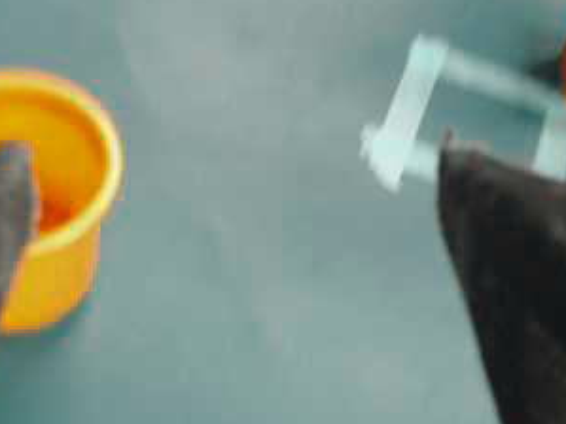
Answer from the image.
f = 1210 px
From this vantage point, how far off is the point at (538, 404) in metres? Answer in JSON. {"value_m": 0.128}
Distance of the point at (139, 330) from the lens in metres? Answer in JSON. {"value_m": 0.373}
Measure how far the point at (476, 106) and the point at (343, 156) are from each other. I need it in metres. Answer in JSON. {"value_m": 0.054}
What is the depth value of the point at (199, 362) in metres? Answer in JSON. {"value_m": 0.370}
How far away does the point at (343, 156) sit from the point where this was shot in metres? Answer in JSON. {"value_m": 0.418}
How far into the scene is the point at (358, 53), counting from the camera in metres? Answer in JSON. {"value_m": 0.442}
